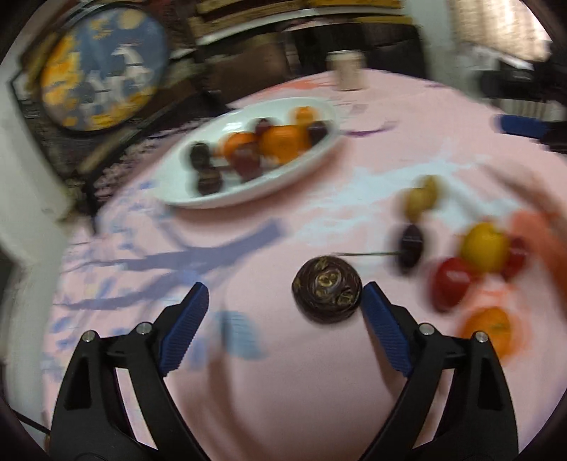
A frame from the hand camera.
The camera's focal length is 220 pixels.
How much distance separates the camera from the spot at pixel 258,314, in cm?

13.2cm

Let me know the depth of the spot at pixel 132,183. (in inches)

14.0in

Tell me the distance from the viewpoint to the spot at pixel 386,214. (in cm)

15.6cm

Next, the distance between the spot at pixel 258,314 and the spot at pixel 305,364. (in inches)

1.8in

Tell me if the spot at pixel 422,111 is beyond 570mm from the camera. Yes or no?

no

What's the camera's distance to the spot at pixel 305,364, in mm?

103mm

